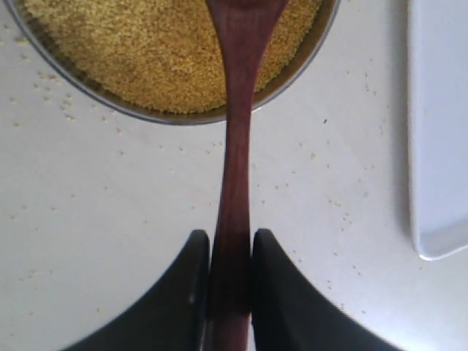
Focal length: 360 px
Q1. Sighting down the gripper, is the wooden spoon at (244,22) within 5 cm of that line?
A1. No

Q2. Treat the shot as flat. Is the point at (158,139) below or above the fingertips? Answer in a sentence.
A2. In the shot, the point at (158,139) is above the fingertips.

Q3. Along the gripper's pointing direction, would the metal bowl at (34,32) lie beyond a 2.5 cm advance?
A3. Yes

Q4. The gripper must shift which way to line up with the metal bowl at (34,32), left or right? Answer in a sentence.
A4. To center on the metal bowl at (34,32), the arm must translate left.

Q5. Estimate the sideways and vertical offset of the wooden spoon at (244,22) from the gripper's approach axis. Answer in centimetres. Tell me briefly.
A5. You'd move 0.4 cm right and 7.3 cm up.

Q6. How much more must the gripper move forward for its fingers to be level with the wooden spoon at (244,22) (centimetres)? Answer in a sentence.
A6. The forward distance from the fingertips along the gripper's axis to the wooden spoon at (244,22) is 1.2 cm.

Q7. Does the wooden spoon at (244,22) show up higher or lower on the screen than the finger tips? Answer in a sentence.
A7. The wooden spoon at (244,22) is higher in the 2D image.

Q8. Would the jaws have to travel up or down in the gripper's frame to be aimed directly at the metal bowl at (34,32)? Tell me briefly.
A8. You'd move up.

